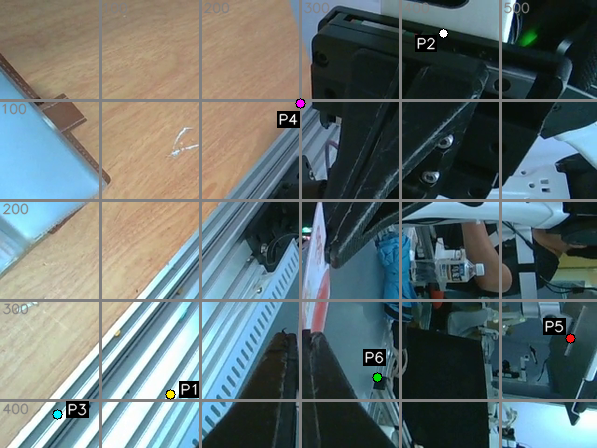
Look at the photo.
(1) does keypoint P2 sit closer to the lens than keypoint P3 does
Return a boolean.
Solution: True
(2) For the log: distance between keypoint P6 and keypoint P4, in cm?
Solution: 58.1
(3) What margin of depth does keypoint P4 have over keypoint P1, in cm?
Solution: 27.3
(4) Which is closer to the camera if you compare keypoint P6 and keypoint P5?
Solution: keypoint P5
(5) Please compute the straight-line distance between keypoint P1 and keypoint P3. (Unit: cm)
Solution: 9.5
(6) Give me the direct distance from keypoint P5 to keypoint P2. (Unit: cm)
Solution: 73.9
